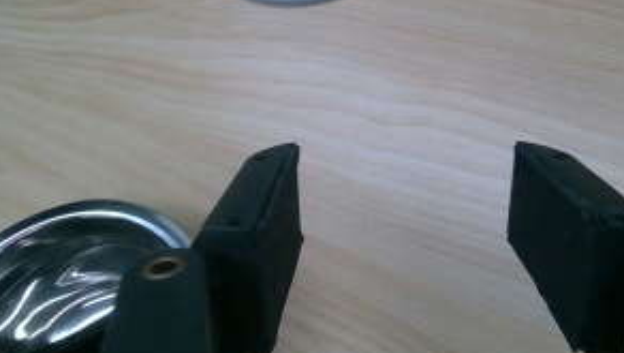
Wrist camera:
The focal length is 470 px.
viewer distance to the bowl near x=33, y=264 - 22.4 centimetres
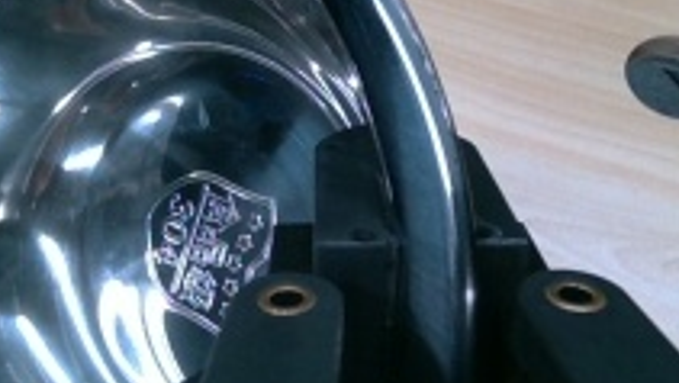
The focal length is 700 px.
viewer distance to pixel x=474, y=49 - 35.6 centimetres
